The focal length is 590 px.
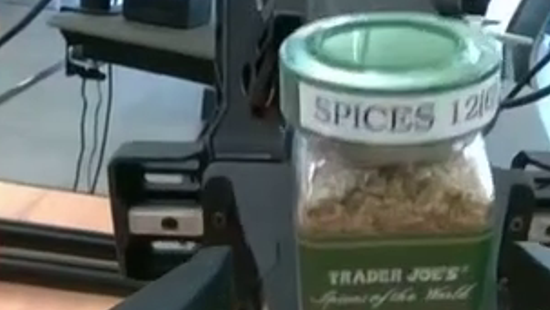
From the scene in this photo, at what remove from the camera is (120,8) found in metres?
0.946

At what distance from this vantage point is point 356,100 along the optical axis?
106mm

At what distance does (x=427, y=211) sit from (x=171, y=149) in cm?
11.9

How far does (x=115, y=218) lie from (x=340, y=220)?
123mm

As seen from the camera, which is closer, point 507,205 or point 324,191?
point 324,191

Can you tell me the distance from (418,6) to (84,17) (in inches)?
32.23

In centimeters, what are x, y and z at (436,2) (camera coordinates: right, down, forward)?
(5.6, -5.3, 20.0)

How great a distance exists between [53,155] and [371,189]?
283.6cm

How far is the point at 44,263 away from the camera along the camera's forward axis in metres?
0.532

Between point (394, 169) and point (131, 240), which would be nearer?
point (394, 169)

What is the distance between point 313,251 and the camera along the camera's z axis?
0.120 metres

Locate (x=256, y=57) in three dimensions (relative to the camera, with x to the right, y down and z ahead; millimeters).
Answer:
(-10, -56, 337)

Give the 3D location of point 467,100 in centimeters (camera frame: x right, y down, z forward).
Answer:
(3.5, -1.0, 10.4)

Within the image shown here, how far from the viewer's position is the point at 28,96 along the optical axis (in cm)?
340.2

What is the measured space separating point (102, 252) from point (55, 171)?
2.200m

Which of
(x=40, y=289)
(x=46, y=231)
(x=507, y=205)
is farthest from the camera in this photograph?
(x=46, y=231)

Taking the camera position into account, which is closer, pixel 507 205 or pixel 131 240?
pixel 507 205

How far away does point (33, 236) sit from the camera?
56.7 centimetres

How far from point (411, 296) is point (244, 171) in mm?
83

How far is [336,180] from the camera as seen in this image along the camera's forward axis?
116 millimetres

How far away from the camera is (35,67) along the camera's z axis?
150.78 inches

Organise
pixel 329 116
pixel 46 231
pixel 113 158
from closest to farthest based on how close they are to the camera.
pixel 329 116 < pixel 113 158 < pixel 46 231

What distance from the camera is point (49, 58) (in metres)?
4.056
